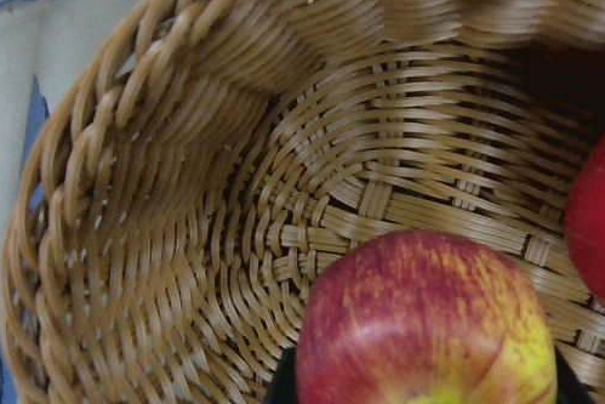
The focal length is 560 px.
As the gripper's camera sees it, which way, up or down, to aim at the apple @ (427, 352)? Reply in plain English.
For pointing at the apple @ (427, 352), the required shift in the wrist image is up.
